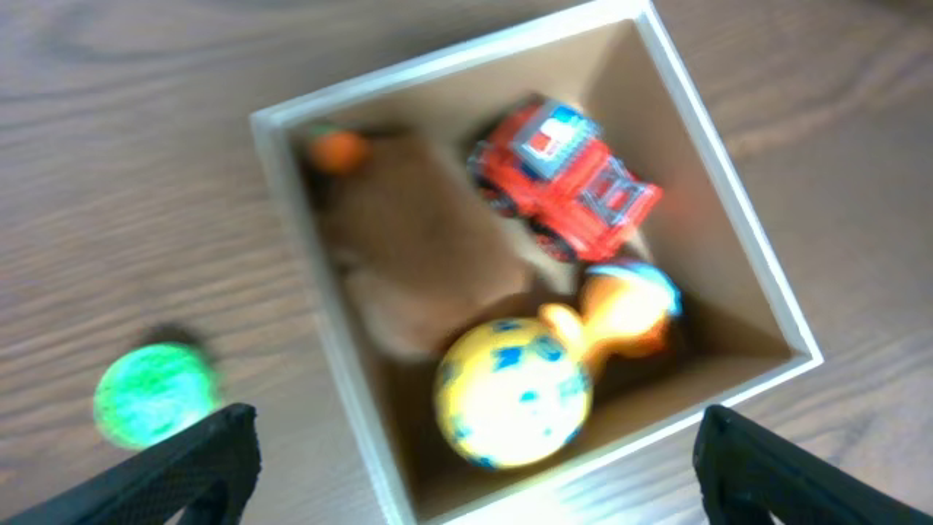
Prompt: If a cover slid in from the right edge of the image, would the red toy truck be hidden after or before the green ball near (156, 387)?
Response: Before

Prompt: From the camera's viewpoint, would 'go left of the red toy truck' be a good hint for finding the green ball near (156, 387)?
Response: Yes

